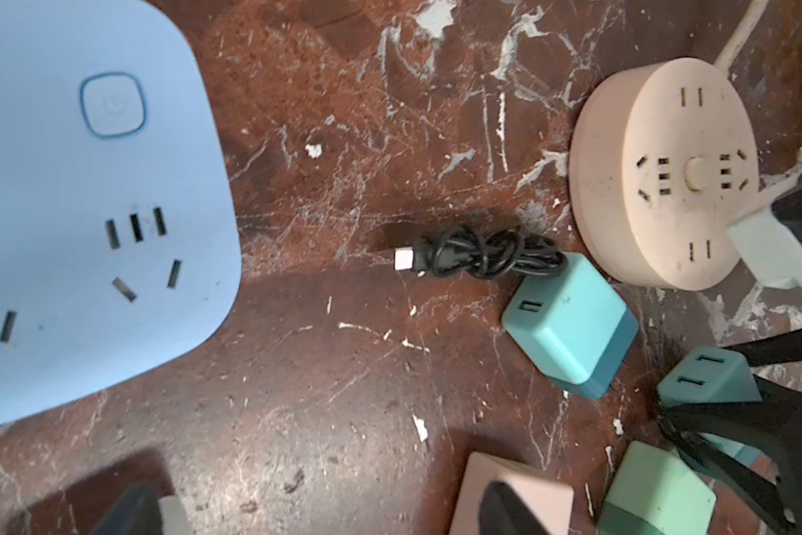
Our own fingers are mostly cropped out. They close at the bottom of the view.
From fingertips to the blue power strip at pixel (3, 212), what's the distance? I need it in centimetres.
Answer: 10.0cm
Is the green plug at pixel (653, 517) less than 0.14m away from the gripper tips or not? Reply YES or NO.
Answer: NO
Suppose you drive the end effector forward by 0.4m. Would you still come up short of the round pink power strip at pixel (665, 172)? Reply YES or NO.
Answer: NO
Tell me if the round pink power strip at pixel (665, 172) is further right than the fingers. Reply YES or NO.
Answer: YES
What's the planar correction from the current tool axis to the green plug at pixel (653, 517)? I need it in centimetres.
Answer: right by 14.8cm; down by 14.1cm
